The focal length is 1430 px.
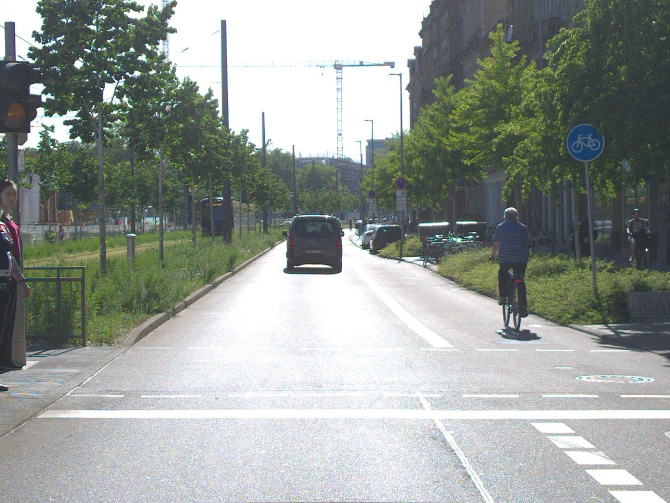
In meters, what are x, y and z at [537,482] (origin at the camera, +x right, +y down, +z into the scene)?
(1.19, 1.35, 8.48)

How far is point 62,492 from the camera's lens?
811cm

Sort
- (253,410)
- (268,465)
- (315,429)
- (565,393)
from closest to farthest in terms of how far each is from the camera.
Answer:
1. (268,465)
2. (315,429)
3. (253,410)
4. (565,393)

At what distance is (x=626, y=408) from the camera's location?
39.4 ft

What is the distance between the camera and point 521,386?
44.4ft

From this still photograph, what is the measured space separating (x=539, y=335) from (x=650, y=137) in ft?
13.6

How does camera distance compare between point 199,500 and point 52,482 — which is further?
point 52,482

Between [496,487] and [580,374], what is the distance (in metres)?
6.77

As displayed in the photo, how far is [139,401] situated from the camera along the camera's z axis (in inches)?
483

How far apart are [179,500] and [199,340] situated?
10893 mm

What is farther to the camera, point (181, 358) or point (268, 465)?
point (181, 358)

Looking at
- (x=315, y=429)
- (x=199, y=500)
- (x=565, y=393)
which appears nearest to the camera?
(x=199, y=500)

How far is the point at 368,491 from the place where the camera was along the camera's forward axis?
26.6ft

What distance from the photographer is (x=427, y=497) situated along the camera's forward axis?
26.3 feet

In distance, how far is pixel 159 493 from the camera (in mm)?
8104

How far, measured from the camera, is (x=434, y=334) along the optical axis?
795 inches

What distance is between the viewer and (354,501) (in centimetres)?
791

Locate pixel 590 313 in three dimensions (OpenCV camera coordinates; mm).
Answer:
(4015, 964, 22560)

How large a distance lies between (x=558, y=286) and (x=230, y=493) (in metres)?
18.8

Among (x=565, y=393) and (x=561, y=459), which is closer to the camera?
(x=561, y=459)

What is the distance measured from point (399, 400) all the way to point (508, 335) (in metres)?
8.08

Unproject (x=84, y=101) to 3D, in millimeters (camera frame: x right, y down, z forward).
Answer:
(-4186, -2486, 23970)

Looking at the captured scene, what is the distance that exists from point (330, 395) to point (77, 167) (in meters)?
63.2
